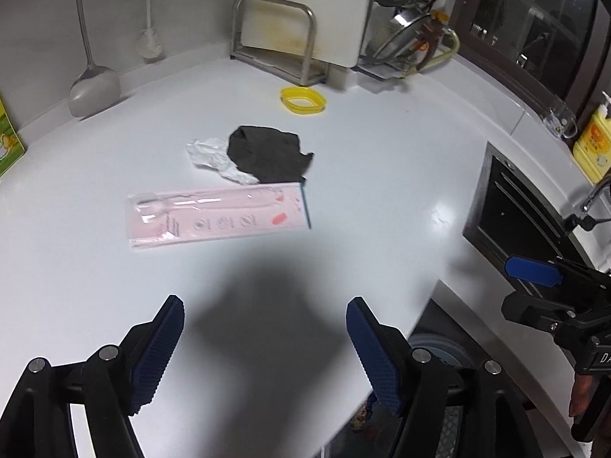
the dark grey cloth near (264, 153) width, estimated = 95 mm
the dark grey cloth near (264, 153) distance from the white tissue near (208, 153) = 75 mm
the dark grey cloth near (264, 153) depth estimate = 289 mm
